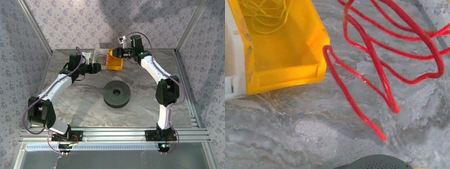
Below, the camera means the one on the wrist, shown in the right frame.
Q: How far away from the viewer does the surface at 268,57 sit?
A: 35.8 centimeters
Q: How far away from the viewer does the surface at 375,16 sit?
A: 57.7 centimeters
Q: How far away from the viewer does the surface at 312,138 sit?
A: 33.5 centimeters
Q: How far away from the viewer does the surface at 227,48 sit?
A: 27.5 centimeters
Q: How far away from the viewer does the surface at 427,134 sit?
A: 46.9 centimeters
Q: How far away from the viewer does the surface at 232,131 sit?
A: 28.6 centimeters
